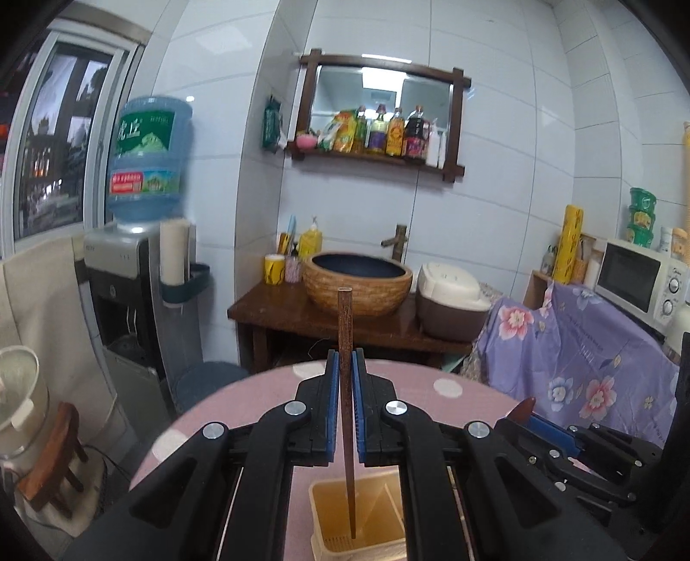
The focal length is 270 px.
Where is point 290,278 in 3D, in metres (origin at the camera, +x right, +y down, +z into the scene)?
(-0.226, -0.049, 1.075)

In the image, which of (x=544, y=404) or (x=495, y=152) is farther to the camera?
(x=495, y=152)

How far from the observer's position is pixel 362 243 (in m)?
1.152

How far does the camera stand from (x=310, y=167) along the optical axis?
3.497 feet

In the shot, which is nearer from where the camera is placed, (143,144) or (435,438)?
(435,438)

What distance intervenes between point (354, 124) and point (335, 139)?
10.1cm

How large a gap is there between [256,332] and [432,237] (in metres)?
0.827

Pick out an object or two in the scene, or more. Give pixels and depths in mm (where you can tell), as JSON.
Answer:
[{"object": "pale yellow plastic holder", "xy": [328, 509], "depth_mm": 179}, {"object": "dark brown wooden chopstick", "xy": [346, 401]}]

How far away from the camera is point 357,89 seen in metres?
0.936

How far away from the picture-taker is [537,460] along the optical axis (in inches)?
3.47

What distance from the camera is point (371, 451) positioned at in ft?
0.202

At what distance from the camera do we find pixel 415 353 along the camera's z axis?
819mm

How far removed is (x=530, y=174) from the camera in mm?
964

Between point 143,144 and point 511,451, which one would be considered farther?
point 143,144

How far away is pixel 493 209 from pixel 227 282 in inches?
45.60

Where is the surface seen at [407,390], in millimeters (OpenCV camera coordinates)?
(132, 216, 529)

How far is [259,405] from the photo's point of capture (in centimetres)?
43.3

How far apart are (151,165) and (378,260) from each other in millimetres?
878
